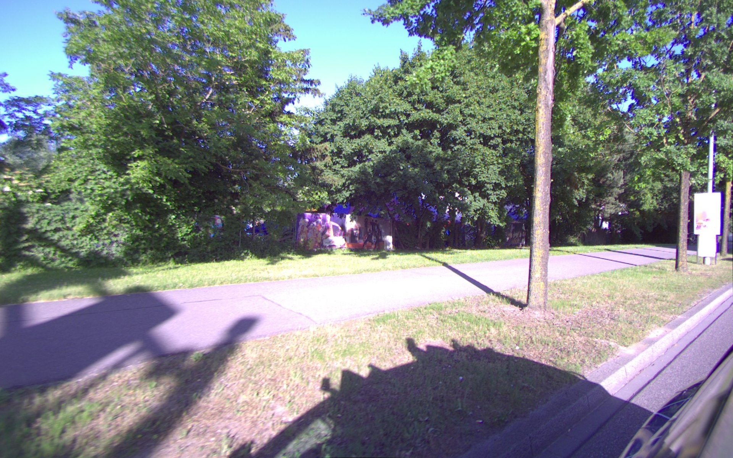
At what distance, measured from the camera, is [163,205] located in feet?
40.9

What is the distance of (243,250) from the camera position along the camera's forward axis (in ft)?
47.3

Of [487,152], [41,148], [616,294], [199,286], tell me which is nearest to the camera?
[199,286]

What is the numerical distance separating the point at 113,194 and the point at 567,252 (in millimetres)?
17605

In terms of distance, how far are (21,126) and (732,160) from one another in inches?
1114

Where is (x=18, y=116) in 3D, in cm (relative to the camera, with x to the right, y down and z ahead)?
(-1291, -391, 1425)

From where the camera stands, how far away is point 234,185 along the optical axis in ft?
47.0

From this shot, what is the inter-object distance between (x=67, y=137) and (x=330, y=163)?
35.6ft

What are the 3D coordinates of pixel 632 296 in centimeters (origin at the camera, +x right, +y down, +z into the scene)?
(520, 133, 728)

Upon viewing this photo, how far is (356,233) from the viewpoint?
67.7ft

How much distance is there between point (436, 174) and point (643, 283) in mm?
10878

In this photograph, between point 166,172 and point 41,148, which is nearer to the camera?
point 166,172

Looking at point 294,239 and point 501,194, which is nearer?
point 294,239

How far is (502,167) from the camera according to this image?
18749 millimetres

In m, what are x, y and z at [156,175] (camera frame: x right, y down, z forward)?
(-6.35, -1.46, 11.76)

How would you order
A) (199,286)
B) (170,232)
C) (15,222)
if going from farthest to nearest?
(170,232), (15,222), (199,286)

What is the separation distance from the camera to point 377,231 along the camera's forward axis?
21.6 metres

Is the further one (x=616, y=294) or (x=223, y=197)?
(x=223, y=197)

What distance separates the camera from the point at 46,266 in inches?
411

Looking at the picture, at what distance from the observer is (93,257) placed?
1122cm

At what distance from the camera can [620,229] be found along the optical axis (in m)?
43.0

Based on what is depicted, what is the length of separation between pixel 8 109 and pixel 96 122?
5.20 m

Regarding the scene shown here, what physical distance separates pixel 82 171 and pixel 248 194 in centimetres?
518
